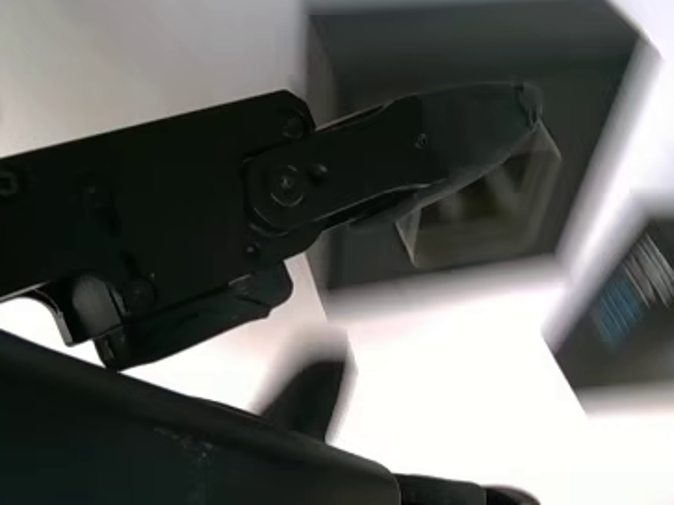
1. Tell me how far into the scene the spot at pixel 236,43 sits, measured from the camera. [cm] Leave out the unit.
20.4
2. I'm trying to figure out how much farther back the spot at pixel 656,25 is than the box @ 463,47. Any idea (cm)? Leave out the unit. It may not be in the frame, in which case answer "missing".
4.7
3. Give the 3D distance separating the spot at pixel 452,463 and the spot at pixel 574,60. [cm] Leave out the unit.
27.5
